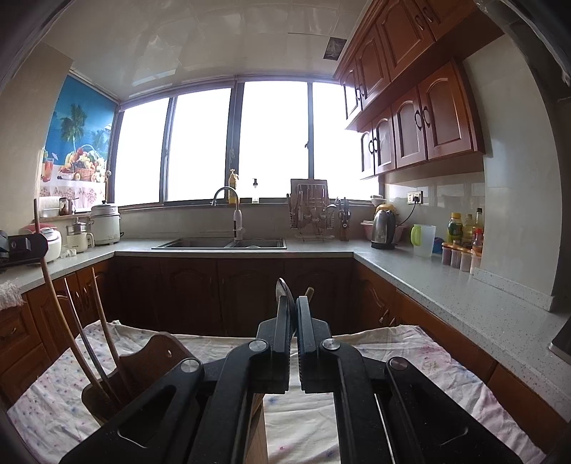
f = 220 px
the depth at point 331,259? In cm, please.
112 cm
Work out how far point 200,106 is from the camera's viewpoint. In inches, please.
65 in
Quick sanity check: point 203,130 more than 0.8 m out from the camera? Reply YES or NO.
YES
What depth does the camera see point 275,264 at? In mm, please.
1115 mm
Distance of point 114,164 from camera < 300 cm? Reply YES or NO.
YES
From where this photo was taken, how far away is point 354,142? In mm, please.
1715 mm
